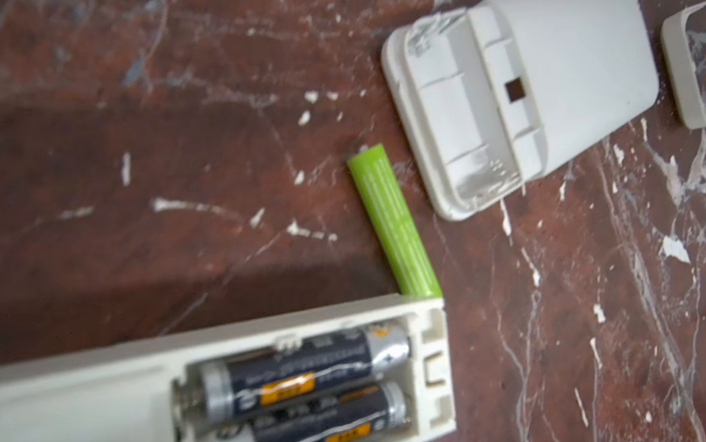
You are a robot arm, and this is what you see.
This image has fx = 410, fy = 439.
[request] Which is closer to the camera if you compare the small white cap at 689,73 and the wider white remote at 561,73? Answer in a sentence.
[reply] The wider white remote is nearer the lens.
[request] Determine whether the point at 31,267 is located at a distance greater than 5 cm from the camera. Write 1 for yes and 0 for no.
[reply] 1
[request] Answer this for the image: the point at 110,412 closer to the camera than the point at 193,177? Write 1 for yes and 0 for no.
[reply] 1
